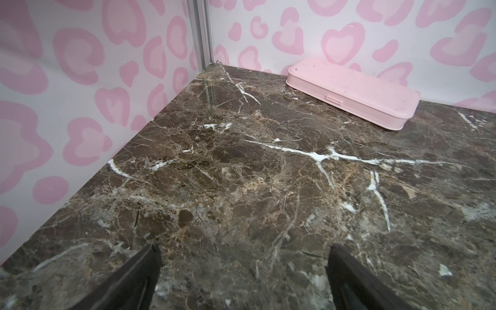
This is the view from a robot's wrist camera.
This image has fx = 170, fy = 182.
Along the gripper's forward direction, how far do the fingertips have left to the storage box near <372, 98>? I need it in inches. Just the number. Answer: 8.4
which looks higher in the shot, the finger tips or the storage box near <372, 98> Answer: the storage box near <372, 98>
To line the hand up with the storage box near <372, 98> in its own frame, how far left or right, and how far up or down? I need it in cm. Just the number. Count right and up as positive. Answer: (+20.2, +4.0)
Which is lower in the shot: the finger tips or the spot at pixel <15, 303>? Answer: the spot at pixel <15, 303>
